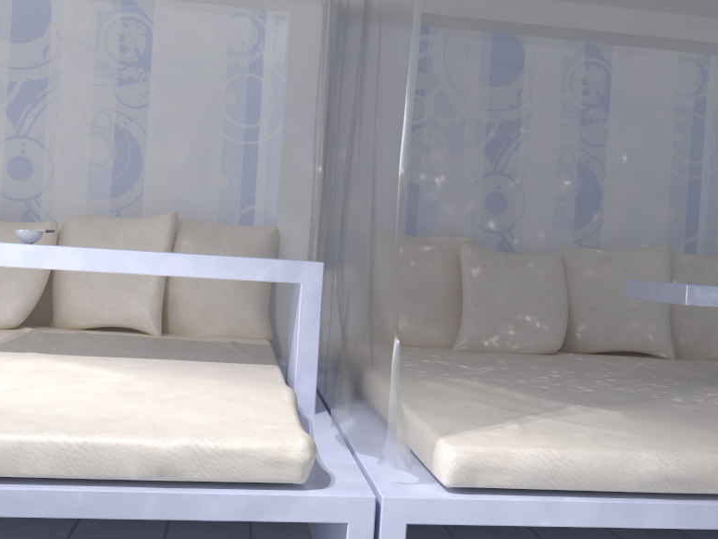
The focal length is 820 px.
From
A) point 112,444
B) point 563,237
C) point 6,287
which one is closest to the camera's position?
point 112,444

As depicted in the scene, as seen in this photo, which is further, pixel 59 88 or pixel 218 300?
pixel 59 88

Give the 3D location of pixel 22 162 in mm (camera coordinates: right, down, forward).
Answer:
(-1501, -477, 3634)

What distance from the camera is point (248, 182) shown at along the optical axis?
149 inches

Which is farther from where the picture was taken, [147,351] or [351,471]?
[147,351]

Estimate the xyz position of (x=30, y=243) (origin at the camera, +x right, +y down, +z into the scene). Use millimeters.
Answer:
(-1017, -82, 2527)

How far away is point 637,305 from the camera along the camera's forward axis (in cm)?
368

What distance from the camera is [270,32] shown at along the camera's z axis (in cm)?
379

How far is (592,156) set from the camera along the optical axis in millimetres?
4032

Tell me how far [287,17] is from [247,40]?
8.5 inches

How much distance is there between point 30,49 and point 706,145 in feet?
10.7

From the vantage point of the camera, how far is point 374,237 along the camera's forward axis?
5.95 ft

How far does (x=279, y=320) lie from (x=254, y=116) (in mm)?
958

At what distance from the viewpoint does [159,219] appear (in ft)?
11.2

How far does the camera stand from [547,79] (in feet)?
13.1

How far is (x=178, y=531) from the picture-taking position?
223 cm

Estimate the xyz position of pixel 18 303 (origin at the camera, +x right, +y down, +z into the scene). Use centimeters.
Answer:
(-133, 13, 318)

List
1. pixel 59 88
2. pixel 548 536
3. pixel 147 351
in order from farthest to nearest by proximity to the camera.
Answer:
1. pixel 59 88
2. pixel 147 351
3. pixel 548 536

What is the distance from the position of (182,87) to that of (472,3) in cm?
137

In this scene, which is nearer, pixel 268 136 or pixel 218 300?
pixel 218 300

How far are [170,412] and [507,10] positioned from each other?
267 centimetres

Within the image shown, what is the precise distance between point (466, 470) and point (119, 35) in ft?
9.20

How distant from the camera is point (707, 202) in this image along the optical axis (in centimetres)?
413
